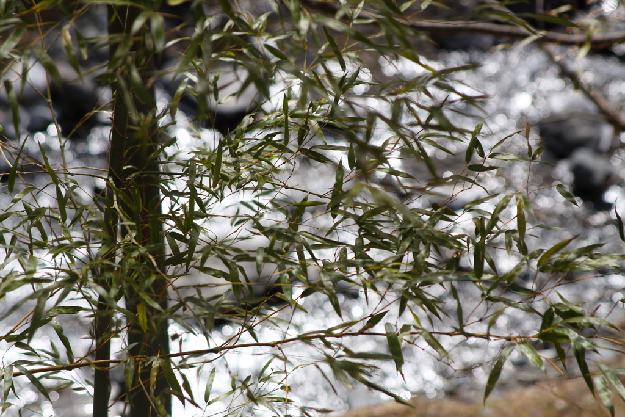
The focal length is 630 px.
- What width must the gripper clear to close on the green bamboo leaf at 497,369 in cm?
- roughly 1.2 cm
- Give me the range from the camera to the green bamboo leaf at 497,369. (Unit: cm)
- 84.7 cm from the camera.
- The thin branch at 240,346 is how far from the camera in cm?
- 92.2 cm or so.
